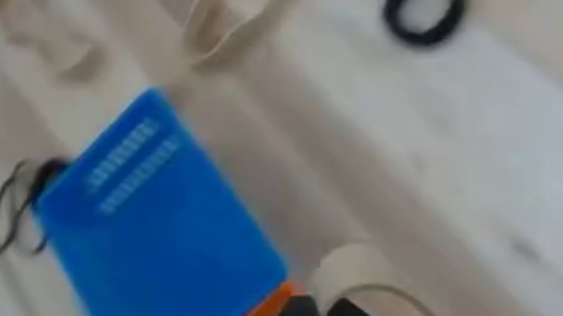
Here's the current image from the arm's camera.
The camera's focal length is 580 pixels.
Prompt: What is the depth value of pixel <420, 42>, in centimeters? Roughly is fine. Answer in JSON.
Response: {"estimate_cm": 36}

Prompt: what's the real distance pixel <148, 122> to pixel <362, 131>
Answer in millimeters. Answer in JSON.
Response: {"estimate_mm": 135}

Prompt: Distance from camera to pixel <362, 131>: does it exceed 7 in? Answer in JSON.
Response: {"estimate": true}

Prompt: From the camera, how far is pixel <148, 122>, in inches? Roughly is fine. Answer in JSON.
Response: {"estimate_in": 15}

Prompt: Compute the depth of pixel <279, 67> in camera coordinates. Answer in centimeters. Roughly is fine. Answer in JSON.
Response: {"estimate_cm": 40}

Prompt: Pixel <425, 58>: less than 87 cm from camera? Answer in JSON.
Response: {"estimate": true}

